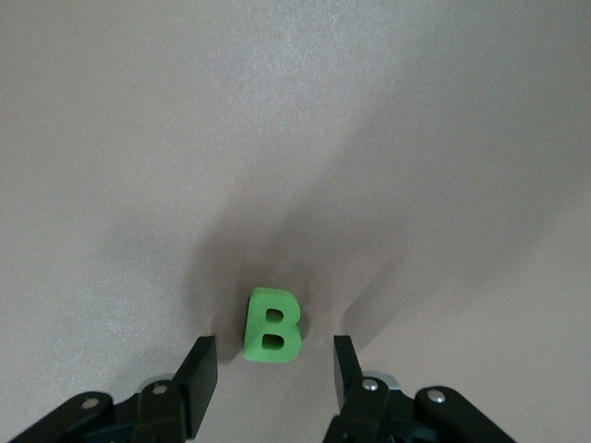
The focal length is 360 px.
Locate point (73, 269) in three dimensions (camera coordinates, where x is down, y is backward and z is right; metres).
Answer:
(0.020, -0.153, -0.097)

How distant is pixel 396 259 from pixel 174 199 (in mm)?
101

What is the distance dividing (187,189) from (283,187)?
4.0cm

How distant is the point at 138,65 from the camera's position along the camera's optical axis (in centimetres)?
14.2

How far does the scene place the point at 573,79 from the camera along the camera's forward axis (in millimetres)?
152

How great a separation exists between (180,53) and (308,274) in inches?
4.17

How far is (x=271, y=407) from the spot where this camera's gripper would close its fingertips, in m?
0.029

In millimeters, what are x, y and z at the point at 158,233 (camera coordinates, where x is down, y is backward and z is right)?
(4, -153, -60)

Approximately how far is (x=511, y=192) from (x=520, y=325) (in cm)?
6.5

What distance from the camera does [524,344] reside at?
171mm

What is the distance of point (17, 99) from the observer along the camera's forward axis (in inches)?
5.58

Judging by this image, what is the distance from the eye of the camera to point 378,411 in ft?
0.325

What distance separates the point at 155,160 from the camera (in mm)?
148

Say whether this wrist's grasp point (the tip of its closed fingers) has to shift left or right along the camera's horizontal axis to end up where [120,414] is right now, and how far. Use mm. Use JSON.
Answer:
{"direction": "left", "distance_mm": 43}

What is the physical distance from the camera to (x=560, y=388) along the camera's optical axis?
0.176 m

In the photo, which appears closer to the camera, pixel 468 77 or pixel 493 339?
pixel 468 77

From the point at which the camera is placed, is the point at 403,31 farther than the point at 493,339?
No

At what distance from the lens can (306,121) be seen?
14.9cm

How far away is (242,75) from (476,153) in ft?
0.344

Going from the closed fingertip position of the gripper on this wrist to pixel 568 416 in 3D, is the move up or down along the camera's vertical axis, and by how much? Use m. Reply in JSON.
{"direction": "down", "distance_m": 0.038}

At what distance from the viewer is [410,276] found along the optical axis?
0.162m

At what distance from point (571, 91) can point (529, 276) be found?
0.083 meters

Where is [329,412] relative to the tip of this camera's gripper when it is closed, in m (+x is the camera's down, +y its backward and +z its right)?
(0.031, -0.007, 0.026)

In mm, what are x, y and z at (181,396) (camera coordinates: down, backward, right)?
(57, -116, -38)

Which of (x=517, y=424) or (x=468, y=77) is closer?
(x=468, y=77)
